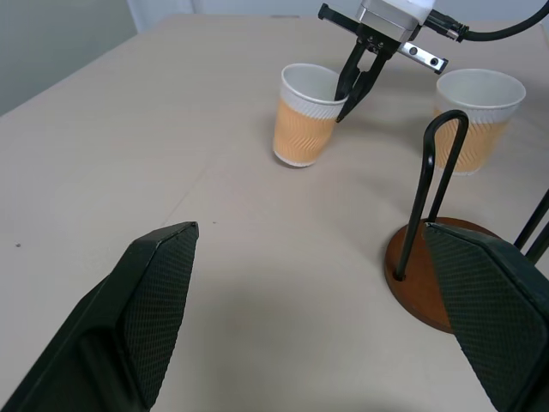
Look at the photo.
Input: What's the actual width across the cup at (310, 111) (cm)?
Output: Approx. 5.8 cm
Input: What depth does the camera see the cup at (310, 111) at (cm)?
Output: Approx. 31.7 cm
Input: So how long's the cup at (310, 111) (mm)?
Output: Approx. 105 mm
